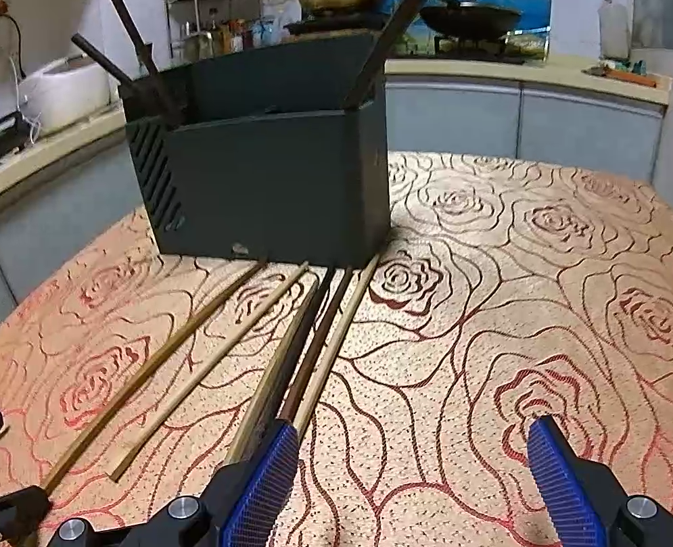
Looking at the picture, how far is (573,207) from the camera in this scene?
36.3 cm

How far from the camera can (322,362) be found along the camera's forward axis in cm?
21.6

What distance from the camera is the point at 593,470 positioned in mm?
75

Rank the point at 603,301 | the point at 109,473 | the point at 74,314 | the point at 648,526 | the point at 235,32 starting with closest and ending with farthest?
the point at 648,526
the point at 109,473
the point at 603,301
the point at 74,314
the point at 235,32

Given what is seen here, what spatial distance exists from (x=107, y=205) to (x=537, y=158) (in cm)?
105.2

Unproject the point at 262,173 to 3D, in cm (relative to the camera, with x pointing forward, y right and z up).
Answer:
(28.3, -5.3, 7.0)

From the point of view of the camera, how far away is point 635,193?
0.400 m

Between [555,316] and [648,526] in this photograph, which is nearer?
[648,526]

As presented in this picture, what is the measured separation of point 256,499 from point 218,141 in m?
0.254

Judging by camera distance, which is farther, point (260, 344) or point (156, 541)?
point (260, 344)

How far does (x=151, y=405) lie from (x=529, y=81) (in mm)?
1050

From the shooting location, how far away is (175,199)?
1.076 ft

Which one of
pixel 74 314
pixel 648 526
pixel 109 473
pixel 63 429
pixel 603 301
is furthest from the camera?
pixel 74 314

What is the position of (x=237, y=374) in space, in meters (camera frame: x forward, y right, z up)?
(0.223, -0.056, -0.054)

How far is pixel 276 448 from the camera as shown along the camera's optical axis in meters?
0.101

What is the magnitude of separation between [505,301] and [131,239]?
381mm

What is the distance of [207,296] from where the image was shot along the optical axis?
0.295 m

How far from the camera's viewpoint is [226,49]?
1.381 m

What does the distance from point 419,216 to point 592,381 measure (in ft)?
0.722

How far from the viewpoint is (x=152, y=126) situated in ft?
0.977

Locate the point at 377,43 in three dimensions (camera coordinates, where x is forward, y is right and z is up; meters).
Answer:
(0.208, 0.017, 0.129)

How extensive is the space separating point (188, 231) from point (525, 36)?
1472mm
